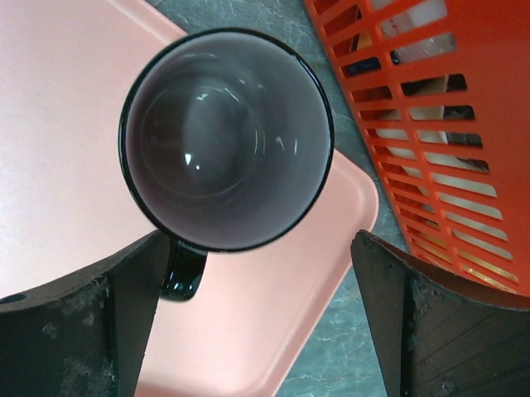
1. Is your hand currently to the left of the red basket located at column 431, row 72? True or false?
true
2. To end up at the pink tray located at column 72, row 54, should the red basket located at column 431, row 72 be nudged left or right?
left
3. Does a 130 millimetres forward stroke of the gripper carry the fingertips past the pink tray located at column 72, row 54? True or false?
true
